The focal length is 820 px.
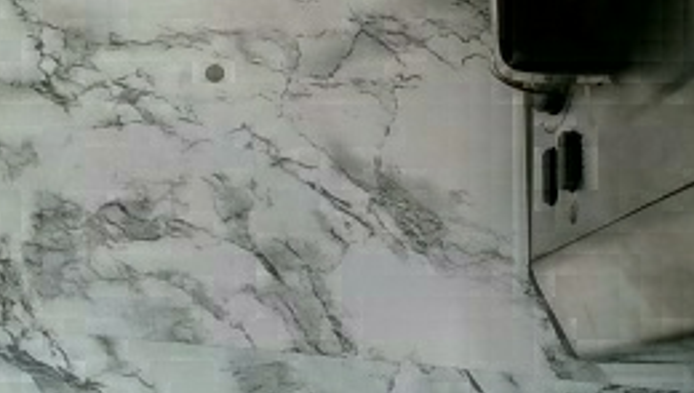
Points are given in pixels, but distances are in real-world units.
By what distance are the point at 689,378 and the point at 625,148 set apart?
11.8 cm

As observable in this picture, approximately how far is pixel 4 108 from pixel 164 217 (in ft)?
0.20

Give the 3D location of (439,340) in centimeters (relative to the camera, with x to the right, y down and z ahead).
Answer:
(2.9, 4.5, 26.0)

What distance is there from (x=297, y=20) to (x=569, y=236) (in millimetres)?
123

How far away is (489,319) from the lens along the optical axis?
0.26 meters

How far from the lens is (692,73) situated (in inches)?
5.97

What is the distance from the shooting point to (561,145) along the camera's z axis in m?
0.21

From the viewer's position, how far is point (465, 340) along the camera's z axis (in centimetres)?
26.0

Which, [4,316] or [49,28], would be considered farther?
[49,28]

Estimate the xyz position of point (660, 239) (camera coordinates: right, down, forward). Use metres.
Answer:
(0.065, 0.009, 0.169)

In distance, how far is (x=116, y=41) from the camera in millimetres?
272

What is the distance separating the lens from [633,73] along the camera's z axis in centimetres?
17.7

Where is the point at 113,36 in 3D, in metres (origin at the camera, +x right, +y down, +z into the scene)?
(-0.076, -0.052, 0.273)

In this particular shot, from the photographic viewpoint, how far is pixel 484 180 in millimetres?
273

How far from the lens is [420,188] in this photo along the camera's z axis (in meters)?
0.27

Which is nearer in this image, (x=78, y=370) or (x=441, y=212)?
(x=78, y=370)

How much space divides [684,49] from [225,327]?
0.520 ft

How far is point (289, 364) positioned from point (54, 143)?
0.10 metres

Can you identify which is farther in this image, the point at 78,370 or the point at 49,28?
the point at 49,28

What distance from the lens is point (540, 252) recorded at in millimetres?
232

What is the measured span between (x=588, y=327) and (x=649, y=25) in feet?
0.28
